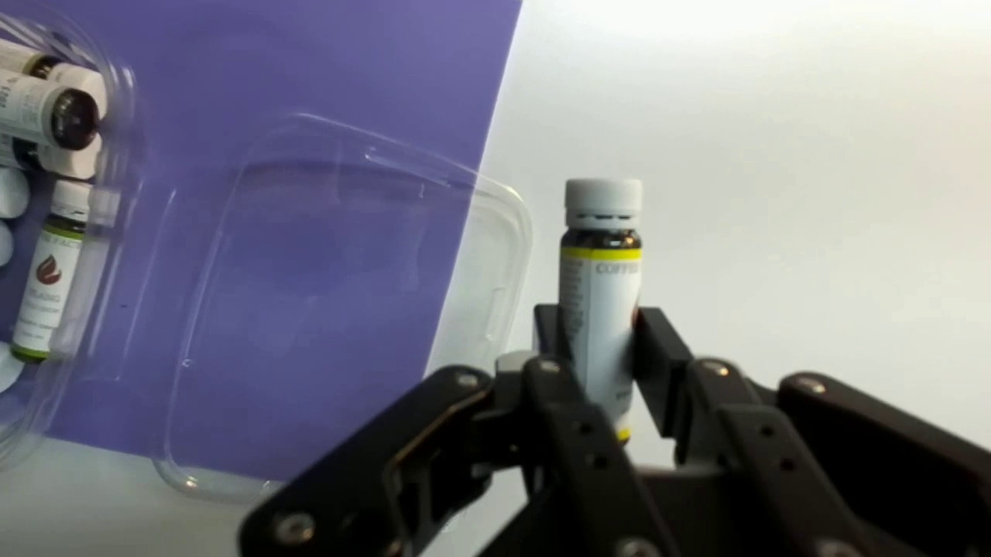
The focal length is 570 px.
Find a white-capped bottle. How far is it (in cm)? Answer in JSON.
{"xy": [600, 242], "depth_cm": 15.7}
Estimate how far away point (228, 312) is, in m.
0.271
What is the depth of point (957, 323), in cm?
32.1
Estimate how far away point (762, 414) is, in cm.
10.3
